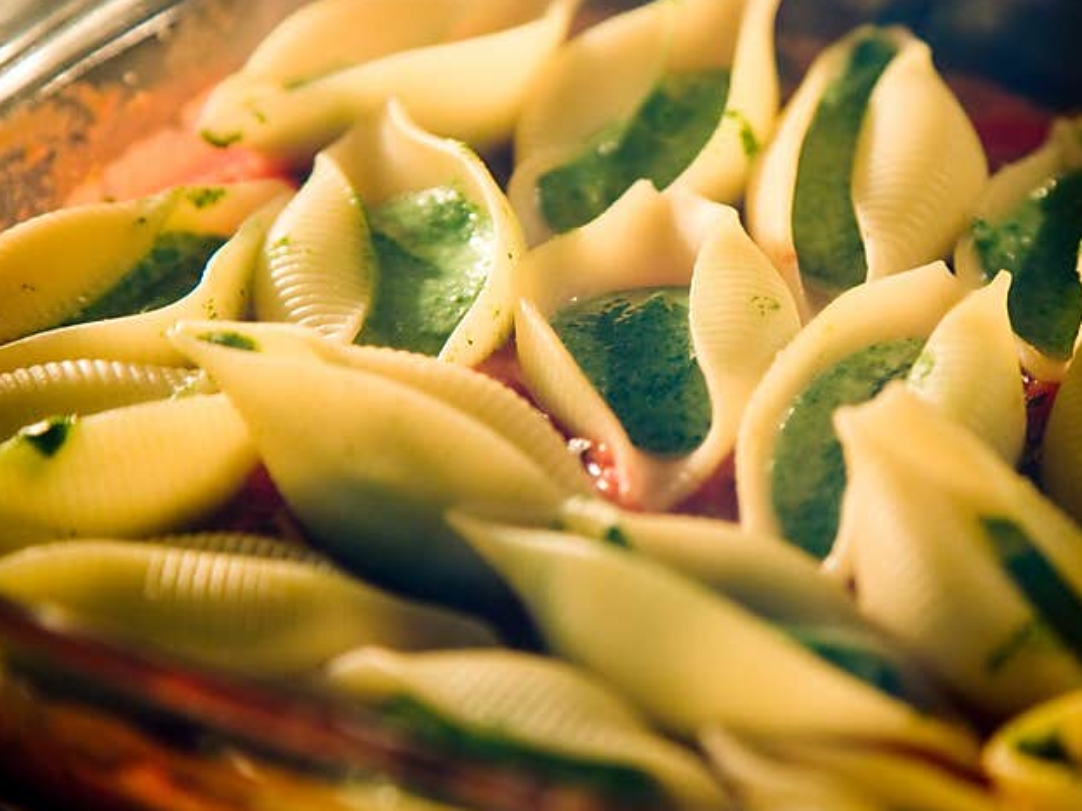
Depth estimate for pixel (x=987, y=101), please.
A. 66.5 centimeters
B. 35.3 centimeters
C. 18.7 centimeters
B

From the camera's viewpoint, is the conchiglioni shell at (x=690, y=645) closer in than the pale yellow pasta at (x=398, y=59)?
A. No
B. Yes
B

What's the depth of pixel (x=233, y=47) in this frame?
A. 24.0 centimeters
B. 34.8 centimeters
B

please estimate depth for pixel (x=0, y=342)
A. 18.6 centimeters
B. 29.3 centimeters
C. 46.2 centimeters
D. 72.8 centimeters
B

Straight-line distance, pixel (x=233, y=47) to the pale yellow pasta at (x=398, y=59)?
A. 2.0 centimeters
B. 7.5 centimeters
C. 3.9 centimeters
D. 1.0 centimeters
C

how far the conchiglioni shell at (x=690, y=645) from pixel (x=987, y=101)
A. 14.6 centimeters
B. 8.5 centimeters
A

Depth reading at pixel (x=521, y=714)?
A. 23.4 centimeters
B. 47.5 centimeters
A

